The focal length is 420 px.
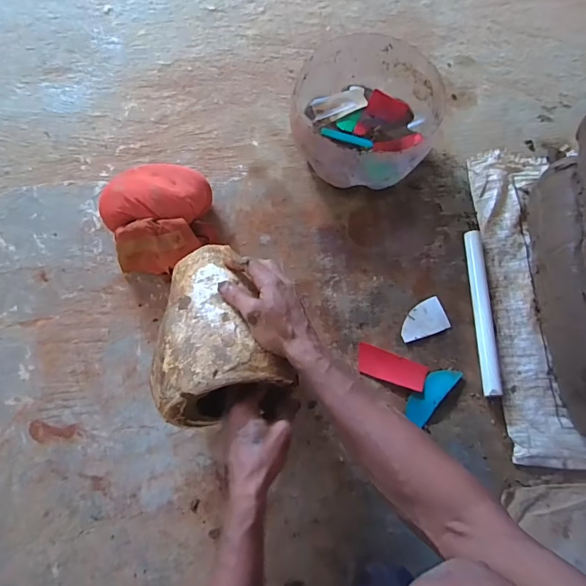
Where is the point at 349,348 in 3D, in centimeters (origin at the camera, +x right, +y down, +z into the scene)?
(8.9, 8.7, 66.3)

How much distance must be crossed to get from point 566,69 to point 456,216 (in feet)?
1.344

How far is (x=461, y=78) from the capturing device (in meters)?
0.829

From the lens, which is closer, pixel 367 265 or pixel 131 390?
pixel 131 390

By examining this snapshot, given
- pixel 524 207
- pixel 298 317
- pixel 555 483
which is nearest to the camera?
pixel 298 317

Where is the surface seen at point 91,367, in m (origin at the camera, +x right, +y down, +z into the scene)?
(-0.313, 0.116, 0.658)

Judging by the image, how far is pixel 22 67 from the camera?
824mm

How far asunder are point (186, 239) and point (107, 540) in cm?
43.7

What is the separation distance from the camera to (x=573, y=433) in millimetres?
617

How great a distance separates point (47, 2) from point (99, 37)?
0.149 metres

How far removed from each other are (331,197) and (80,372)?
50.3 cm

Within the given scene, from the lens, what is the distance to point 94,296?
2.273 ft

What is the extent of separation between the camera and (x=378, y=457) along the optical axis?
431mm

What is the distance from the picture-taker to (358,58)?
2.459ft

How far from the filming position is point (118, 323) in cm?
68.0

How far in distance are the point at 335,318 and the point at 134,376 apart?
0.327 m

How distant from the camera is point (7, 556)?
0.574m

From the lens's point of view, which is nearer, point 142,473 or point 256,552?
point 256,552

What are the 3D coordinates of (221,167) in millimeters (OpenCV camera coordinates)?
(-129, -225, 759)

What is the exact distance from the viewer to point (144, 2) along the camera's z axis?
876mm

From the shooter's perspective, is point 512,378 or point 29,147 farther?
point 29,147

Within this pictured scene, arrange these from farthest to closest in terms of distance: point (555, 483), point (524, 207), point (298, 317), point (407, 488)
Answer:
point (524, 207) → point (555, 483) → point (298, 317) → point (407, 488)

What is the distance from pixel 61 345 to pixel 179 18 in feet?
2.258
